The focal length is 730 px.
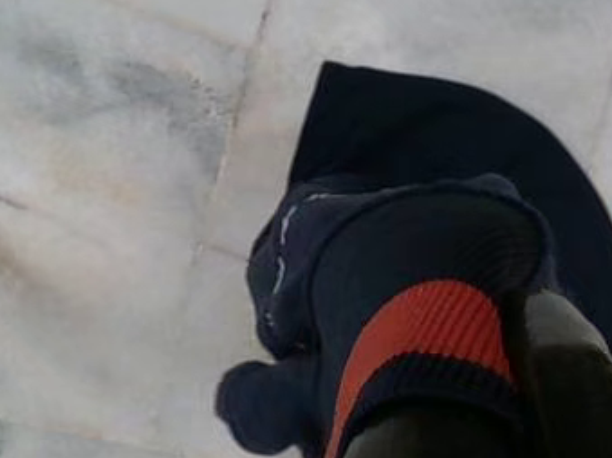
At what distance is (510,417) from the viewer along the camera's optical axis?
0.203 ft

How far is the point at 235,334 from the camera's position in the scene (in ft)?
2.159

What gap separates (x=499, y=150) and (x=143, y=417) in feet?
1.309

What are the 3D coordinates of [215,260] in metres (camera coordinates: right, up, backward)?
(-0.080, -0.030, -0.672)

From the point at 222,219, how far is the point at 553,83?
0.321m

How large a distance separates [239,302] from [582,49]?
38.2 cm

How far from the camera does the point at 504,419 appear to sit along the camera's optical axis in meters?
0.062

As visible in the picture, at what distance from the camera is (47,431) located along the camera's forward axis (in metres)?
0.675

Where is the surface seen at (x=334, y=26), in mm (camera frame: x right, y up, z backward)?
(28, 185, -688)

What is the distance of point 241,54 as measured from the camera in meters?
0.699

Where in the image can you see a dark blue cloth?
(564,202)

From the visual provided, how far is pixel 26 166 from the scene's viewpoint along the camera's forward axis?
28.35 inches

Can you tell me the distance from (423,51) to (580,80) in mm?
143

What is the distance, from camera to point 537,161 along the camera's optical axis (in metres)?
0.644

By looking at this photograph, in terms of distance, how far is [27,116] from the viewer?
72.9 centimetres
